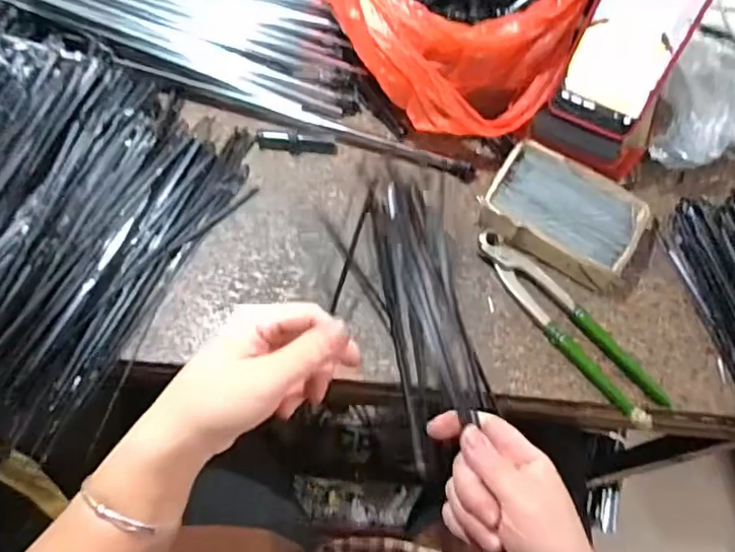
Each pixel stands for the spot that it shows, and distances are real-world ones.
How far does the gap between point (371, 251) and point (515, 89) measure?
0.652 feet

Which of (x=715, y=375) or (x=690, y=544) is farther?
(x=690, y=544)

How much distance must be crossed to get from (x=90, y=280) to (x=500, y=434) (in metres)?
0.34

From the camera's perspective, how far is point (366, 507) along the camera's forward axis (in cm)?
116.3

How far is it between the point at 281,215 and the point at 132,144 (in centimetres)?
13.9

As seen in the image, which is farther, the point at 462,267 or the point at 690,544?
the point at 690,544

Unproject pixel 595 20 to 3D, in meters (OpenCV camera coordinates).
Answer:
(0.183, -0.205, 0.473)

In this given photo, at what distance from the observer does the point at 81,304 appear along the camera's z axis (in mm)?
470

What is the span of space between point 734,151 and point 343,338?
0.45 meters

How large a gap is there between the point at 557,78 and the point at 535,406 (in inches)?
11.26

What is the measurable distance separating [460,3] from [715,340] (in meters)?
0.36

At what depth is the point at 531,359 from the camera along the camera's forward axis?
49.1cm

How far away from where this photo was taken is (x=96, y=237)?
0.48 meters

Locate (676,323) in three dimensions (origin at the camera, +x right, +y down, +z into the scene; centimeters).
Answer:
(27.0, 4.1, 51.4)

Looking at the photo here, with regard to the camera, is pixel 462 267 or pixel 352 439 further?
pixel 352 439

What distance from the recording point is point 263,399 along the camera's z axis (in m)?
0.32

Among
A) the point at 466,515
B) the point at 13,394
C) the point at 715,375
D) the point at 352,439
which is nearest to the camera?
the point at 466,515

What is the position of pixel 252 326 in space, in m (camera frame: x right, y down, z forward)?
(-0.064, 0.028, 0.327)

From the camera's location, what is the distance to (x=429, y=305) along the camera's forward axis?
474 mm

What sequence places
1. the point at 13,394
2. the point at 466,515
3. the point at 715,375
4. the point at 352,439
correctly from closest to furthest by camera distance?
the point at 466,515, the point at 13,394, the point at 715,375, the point at 352,439

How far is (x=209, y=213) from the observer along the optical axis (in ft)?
1.71

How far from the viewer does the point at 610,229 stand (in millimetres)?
516

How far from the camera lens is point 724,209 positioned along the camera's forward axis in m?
0.54
